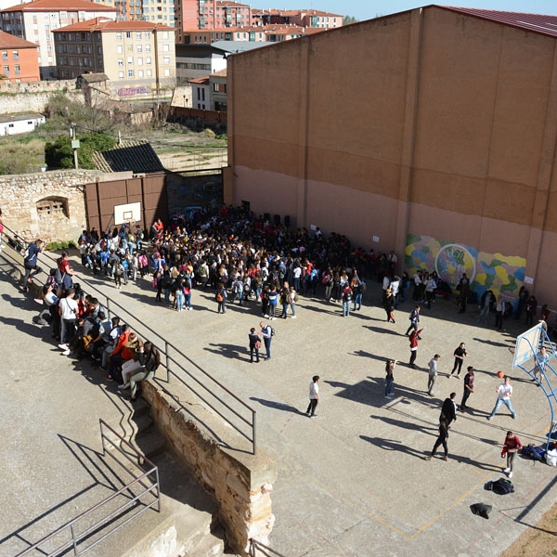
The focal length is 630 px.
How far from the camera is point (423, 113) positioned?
856 inches

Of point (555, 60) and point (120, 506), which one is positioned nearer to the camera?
point (120, 506)

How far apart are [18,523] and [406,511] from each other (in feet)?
23.1

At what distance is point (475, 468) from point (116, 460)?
7.80m

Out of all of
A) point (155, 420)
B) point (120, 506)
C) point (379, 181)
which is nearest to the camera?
point (120, 506)

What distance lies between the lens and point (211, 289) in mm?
22609

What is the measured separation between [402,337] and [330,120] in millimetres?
10306

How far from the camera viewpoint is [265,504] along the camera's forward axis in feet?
28.4

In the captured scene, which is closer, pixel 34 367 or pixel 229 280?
pixel 34 367

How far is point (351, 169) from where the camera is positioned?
24844 millimetres

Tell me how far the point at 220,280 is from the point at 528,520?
12.3 metres

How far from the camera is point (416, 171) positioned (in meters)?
22.5

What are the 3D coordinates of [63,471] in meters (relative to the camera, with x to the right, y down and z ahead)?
(-3.05, 2.73, 8.88)

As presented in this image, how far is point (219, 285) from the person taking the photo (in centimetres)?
2134

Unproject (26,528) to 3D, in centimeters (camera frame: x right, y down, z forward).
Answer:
(-316, 314, 785)

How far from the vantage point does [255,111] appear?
28656 mm

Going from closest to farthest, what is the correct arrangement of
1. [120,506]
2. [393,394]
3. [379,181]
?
[120,506]
[393,394]
[379,181]

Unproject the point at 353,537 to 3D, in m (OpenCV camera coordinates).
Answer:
(1.33, 4.63, 11.16)

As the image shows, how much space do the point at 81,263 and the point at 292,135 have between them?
1040cm

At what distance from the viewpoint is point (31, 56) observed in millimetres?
77625

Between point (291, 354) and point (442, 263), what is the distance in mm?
7643

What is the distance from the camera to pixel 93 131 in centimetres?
5441
